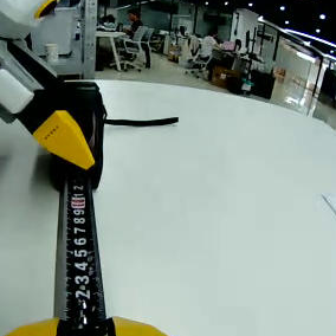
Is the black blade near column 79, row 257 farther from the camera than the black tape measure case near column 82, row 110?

No.

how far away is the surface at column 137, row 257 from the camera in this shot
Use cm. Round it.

17 cm.

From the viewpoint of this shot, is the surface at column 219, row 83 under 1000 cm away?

Yes.

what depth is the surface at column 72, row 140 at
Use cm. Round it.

17 cm.

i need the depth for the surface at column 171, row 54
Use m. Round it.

5.61 m.

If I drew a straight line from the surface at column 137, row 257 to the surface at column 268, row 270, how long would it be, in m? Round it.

0.11 m.

